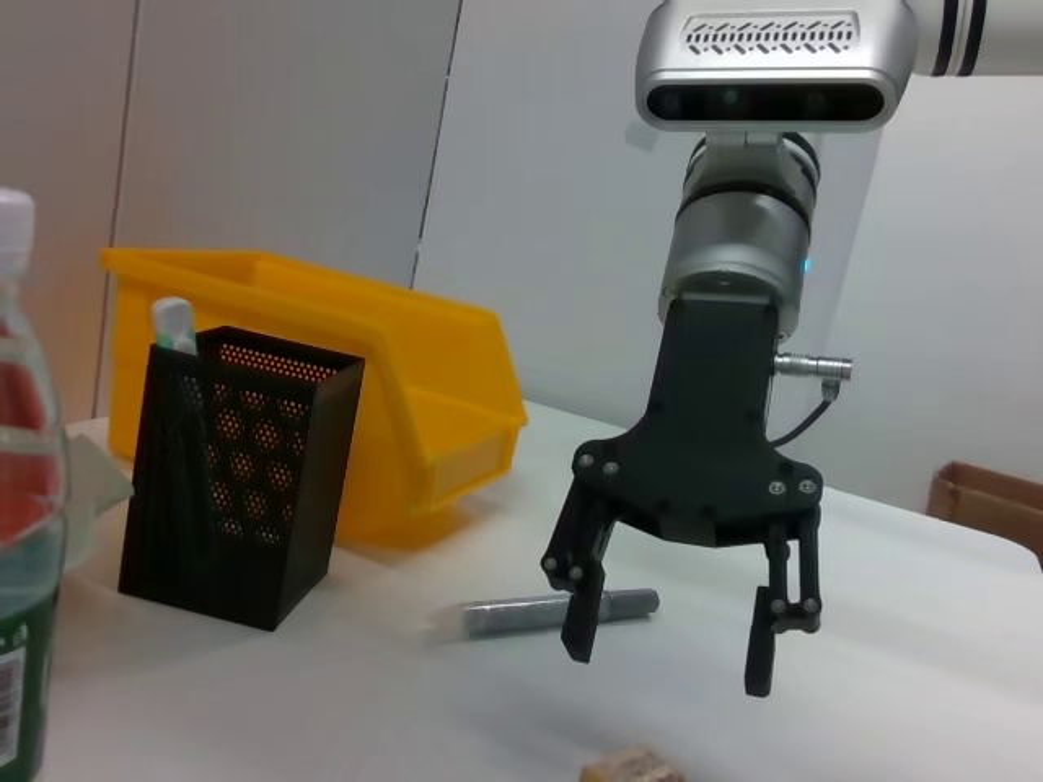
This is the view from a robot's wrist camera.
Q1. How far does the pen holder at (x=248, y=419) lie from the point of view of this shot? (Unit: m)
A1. Roughly 0.409 metres.

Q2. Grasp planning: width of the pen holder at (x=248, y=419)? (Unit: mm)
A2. It's about 95 millimetres across.

